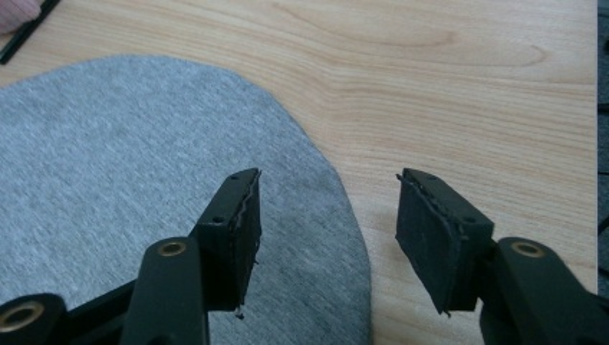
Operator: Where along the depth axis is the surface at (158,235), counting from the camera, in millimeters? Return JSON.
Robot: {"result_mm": 126}
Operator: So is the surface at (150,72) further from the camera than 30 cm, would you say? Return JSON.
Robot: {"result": false}
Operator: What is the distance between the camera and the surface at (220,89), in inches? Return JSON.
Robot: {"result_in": 5.9}
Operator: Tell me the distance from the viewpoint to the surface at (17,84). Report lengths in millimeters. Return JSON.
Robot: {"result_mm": 160}
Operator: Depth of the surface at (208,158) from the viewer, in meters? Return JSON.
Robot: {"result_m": 0.135}
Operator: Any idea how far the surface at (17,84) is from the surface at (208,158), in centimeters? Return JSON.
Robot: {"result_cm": 11.6}
